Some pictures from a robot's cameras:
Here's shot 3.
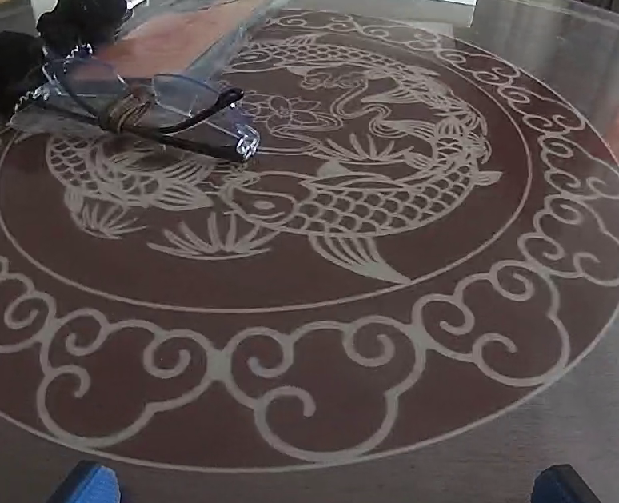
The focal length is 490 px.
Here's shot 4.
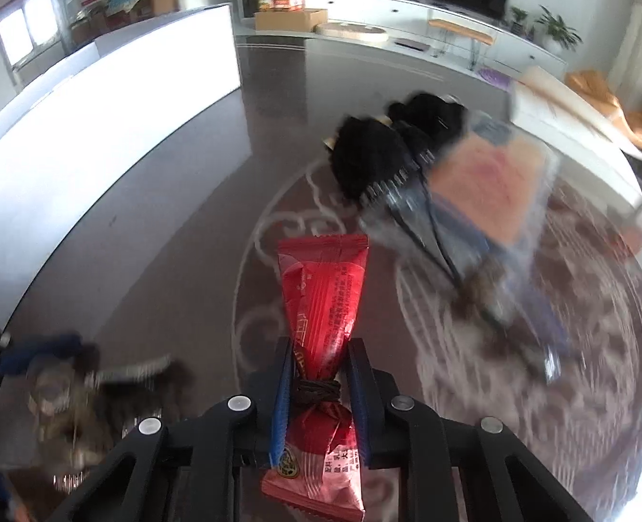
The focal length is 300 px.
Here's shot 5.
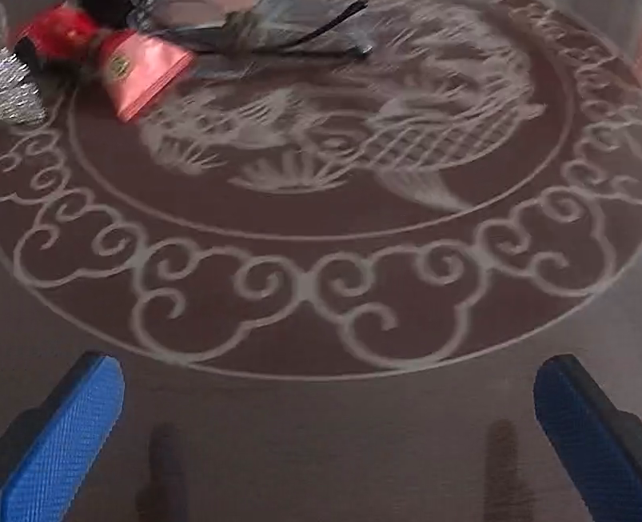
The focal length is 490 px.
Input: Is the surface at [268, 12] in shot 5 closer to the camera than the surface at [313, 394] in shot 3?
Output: Nope.
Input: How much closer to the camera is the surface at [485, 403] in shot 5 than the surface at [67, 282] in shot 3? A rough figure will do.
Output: 3 centimetres.
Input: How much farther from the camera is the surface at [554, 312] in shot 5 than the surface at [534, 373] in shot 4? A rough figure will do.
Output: 4 centimetres.
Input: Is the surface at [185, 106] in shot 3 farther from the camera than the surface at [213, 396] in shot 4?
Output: Yep.
